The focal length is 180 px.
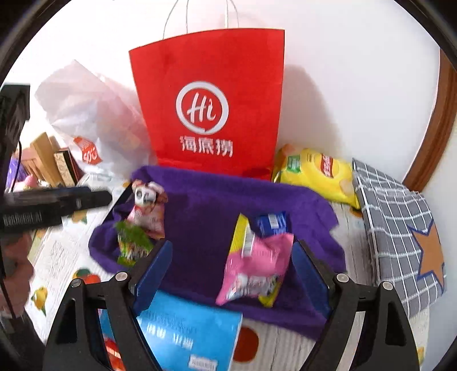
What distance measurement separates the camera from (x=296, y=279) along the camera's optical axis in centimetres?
19.4

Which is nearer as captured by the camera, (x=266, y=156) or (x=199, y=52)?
(x=199, y=52)

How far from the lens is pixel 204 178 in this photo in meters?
0.31

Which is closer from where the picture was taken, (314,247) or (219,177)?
(314,247)

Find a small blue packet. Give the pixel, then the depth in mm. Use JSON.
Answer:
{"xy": [271, 223], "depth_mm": 257}

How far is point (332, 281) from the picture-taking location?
0.07 m

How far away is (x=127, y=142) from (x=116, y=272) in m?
0.24

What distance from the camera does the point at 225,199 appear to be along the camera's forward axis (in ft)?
1.01

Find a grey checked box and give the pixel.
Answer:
(399, 228)

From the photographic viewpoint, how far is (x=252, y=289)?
165 mm

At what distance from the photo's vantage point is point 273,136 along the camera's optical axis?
23.4cm

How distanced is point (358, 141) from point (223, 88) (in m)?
0.33

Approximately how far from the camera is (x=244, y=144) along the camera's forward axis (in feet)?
0.84

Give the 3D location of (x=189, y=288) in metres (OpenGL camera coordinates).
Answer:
(-0.057, -0.125, -0.204)

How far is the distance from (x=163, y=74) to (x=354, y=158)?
0.44 m

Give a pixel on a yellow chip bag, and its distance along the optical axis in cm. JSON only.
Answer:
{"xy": [317, 174], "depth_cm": 29.7}

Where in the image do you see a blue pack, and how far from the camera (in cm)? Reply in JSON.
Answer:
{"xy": [185, 334], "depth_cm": 12.2}

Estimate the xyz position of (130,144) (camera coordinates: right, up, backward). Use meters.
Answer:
(-0.206, 0.100, -0.303)

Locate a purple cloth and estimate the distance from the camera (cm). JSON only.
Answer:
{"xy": [205, 223], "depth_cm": 27.8}

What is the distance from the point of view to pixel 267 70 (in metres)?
0.17

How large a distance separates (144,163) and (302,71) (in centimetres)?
37.4

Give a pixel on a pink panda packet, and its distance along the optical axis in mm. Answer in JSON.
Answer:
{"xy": [148, 211], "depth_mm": 242}

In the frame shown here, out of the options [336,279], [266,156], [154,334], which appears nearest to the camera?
[336,279]
